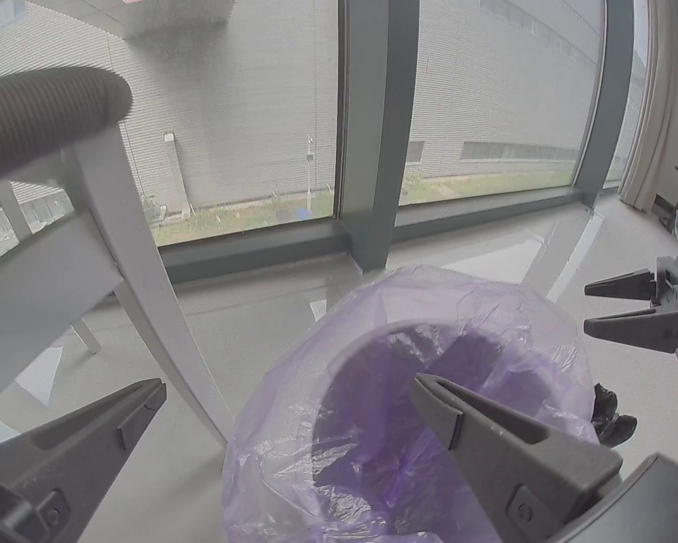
the point at <129, 186> vs the point at <285, 222> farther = point at <285, 222>
distance from camera to the point at <493, 193> (millimeters) = 937
larger camera distance the point at <426, 144> or the point at <285, 298> = point at <426, 144>
